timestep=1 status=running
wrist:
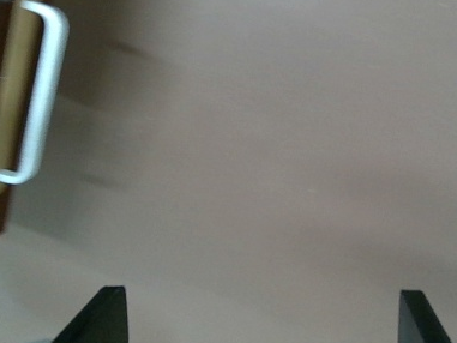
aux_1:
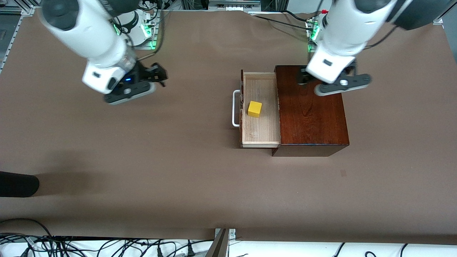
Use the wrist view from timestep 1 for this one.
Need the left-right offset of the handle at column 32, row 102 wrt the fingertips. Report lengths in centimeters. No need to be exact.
22 centimeters to the left
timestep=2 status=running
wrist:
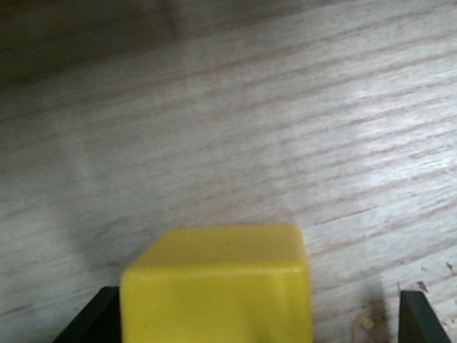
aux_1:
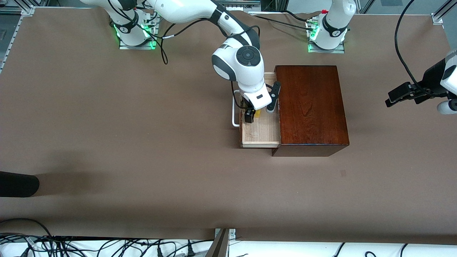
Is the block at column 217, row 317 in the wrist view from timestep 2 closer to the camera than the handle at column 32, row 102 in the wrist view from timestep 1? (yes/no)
yes
